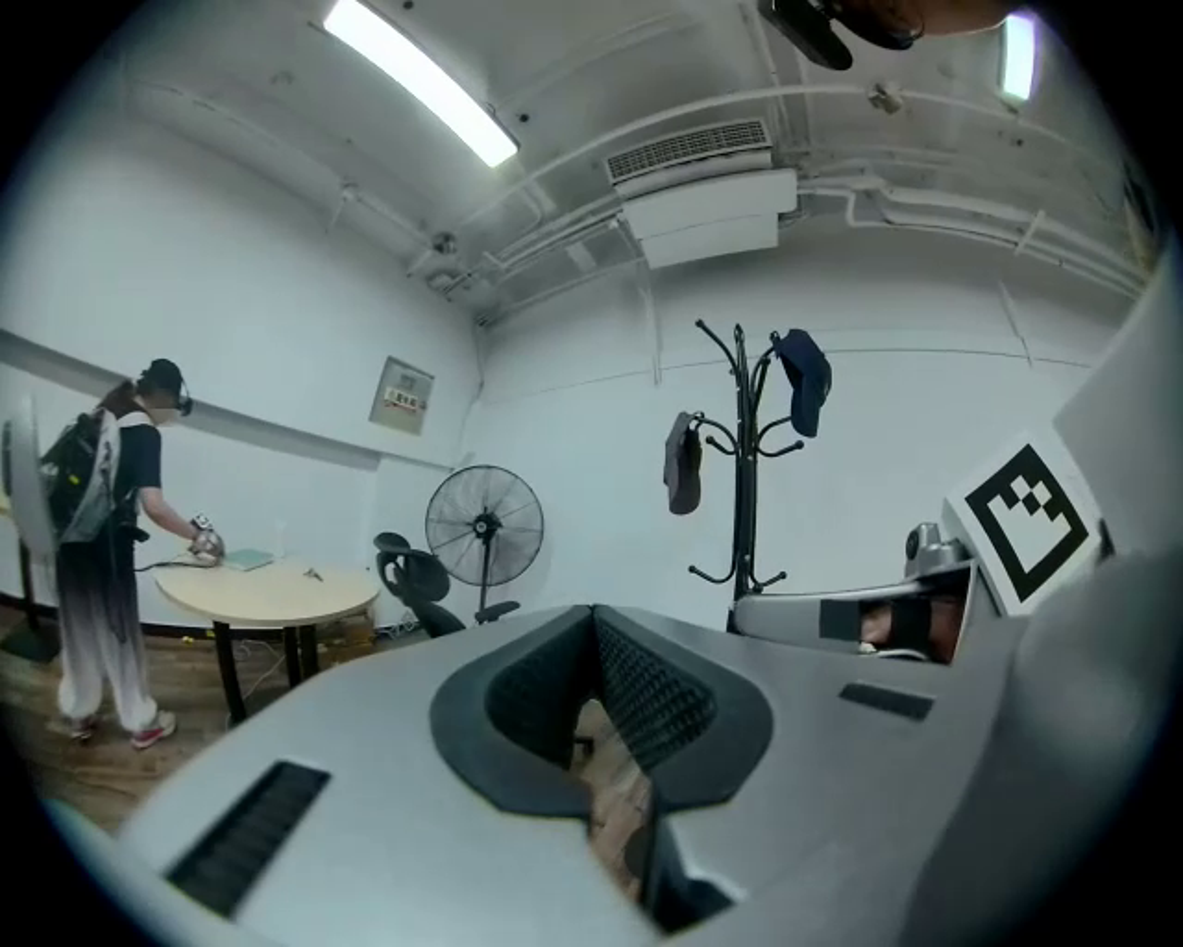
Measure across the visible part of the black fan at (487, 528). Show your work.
True size: about 80.8 cm
Edge pixels: (443, 482), (526, 569)
Size in the image = sqrt((526 - 443)^2 + (569 - 482)^2) = 120 px
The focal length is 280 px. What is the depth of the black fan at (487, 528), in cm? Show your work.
Distance from the camera = focal length * true size / size in the image = 280 * 80.8 / 120 = 188.5 cm
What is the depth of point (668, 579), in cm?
152.0
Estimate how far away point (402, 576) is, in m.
0.67
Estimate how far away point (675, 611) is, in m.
1.46
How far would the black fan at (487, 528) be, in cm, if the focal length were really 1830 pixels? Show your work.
Distance from the camera = focal length * true size / size in the image = 1830 * 80.8 / 120 = 1232.2 cm
